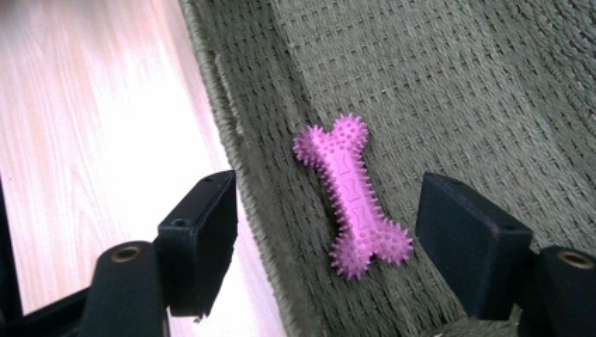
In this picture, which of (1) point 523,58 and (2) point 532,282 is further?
(1) point 523,58

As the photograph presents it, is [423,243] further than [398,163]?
No

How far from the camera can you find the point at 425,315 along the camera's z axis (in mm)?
224

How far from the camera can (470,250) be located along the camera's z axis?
0.07m

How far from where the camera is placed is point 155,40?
30.7cm

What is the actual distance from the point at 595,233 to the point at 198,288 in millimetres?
288

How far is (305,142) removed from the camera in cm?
23.3

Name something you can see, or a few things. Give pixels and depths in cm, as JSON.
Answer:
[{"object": "pink spiky toy bone", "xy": [352, 197], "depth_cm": 21.9}]

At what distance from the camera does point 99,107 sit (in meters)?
0.29

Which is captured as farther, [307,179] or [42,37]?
[42,37]

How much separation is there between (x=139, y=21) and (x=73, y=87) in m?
0.09

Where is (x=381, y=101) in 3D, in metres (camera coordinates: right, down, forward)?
(0.073, -0.057, 0.264)

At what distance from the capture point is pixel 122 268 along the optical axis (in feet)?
0.20

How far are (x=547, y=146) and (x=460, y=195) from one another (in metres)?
0.22

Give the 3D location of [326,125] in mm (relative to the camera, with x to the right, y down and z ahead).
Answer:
(25, -37, 264)

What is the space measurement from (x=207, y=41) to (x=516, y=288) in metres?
0.16

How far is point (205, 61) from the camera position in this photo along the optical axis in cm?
15.5

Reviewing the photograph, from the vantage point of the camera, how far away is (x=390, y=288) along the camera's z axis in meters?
0.23
